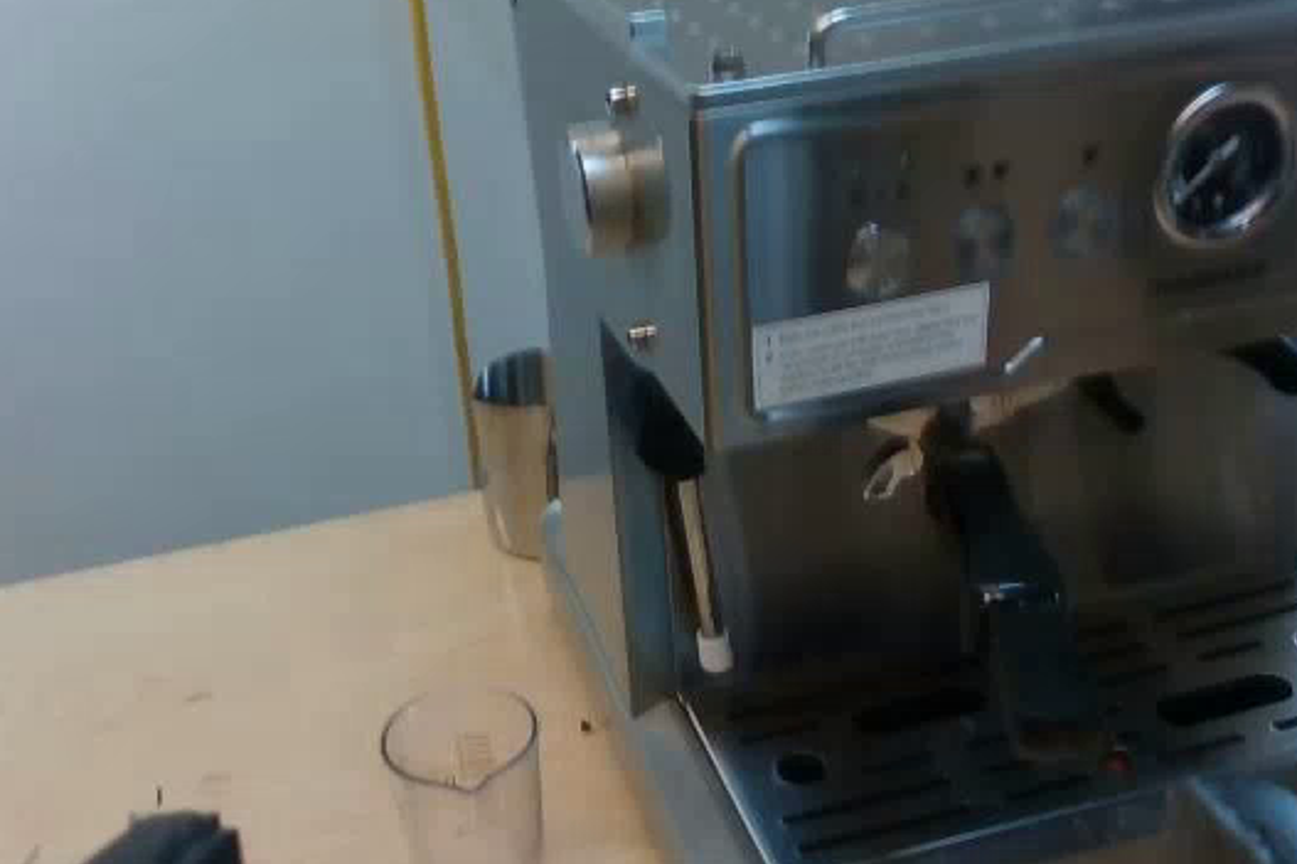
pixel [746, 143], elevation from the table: 30.6 cm.
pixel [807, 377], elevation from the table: 24.2 cm.
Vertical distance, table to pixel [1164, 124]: 29.2 cm.
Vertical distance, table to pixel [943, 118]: 30.4 cm.
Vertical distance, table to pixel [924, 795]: 5.4 cm.
